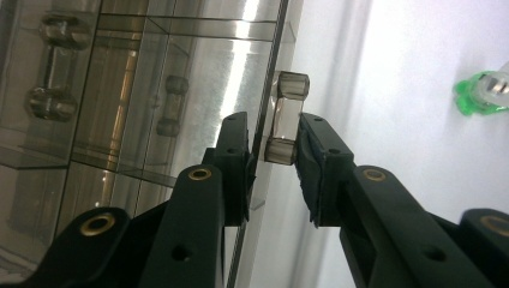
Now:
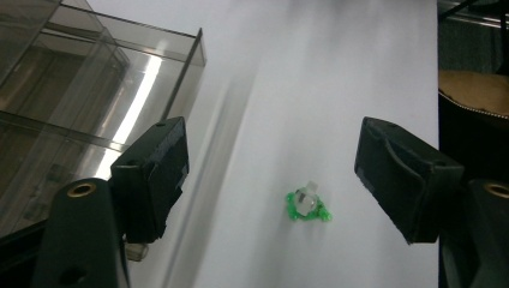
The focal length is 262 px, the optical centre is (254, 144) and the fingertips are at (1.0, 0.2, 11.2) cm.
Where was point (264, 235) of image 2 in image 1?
[426, 136]
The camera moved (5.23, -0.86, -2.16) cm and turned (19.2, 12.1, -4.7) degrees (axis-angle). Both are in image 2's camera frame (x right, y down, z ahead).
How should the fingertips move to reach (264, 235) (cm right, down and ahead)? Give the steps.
Match in image 1: (426, 136)
Lens distortion: small
Without the rotation = (426, 136) rotated by (-19.2, -12.1, 4.7) degrees = (358, 234)
Disparity in x = 358 - 264 = 94 px
Pixels from centre = 358 - 254 = 104 px
Depth = (focal length * move right - pixels from centre * move ahead) / disparity = (262 * 5.23 - 104 * (-2.16)) / 94 = (1370.26 - (-224.64)) / 94 = 1594.9 / 94 = 17.0 cm
Right of the camera = (x - centre x) * depth / focal length = (264 - 254) * 17.0 / 262 = 0.6 cm
Down from the camera = (y - centre y) * depth / focal length = (235 - 144) * 17.0 / 262 = 5.9 cm
From the fingertips = (right, down, depth) - fingertips = (0.6, 5.9, 17.0) - (1.0, 0.2, 11.2) = (-0.4, 5.7, 5.8) cm
Would closing now pinch that exact spot? no
